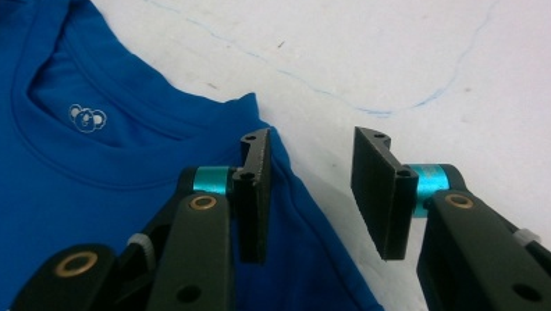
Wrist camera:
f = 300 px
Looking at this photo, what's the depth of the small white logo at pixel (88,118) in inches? 5.2 inches.
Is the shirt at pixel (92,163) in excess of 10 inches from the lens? Nope.
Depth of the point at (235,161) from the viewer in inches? 4.2 inches.
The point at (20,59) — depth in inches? 5.9 inches.
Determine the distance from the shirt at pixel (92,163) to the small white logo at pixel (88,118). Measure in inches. 0.9 inches.
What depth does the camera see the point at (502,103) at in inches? 4.9 inches.
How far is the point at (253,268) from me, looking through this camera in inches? 4.0 inches.
